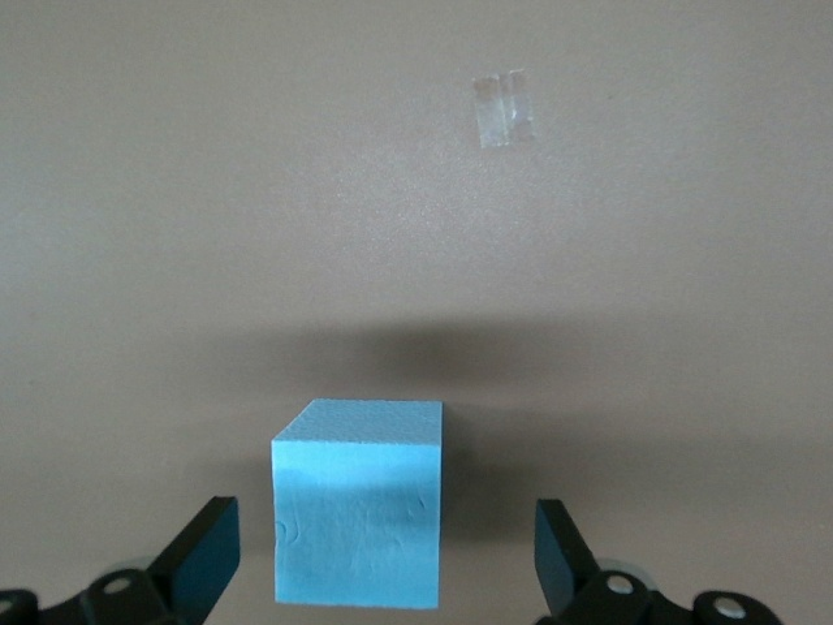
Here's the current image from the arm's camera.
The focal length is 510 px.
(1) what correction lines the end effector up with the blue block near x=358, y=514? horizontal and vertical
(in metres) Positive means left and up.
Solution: [0.011, -0.008]
